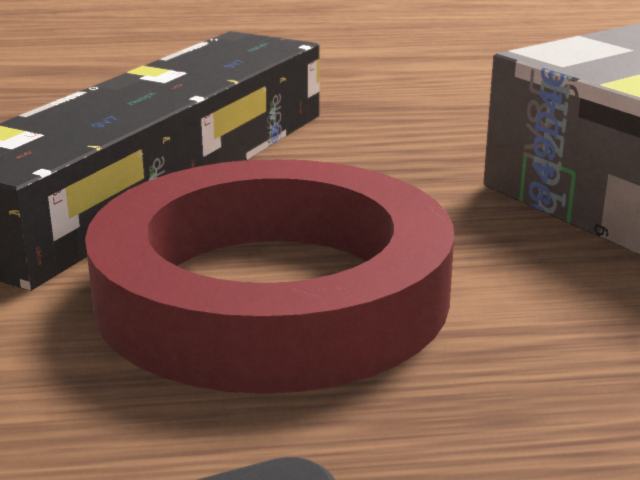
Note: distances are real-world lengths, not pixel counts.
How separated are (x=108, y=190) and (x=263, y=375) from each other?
11.0 cm

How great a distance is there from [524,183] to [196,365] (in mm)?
167

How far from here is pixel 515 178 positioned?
38.2 centimetres

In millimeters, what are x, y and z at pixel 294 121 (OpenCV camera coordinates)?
(-12, -54, 453)

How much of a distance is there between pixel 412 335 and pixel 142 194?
0.349 feet

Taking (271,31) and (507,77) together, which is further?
(271,31)

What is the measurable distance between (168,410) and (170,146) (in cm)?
13.6

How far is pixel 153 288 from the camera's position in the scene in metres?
0.271

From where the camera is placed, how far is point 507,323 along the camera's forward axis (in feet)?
0.988

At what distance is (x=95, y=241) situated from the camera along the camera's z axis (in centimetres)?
29.7

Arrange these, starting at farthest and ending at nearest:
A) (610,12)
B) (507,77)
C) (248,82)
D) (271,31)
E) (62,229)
1. (610,12)
2. (271,31)
3. (248,82)
4. (507,77)
5. (62,229)

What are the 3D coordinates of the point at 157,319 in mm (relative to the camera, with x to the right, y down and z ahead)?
(-43, 21, 266)

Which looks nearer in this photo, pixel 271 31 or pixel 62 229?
pixel 62 229

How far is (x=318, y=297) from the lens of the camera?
0.266m

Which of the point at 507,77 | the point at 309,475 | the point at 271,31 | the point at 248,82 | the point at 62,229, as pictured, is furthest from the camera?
the point at 271,31

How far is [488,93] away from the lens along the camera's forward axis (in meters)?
0.509

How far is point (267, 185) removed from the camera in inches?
13.50

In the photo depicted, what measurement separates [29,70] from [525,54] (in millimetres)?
294

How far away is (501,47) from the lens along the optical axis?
0.591m

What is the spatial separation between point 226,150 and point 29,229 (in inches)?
4.46

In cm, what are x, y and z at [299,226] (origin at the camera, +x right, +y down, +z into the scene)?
(-0.7, -0.5, 34.9)

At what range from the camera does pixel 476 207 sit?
1.244 feet
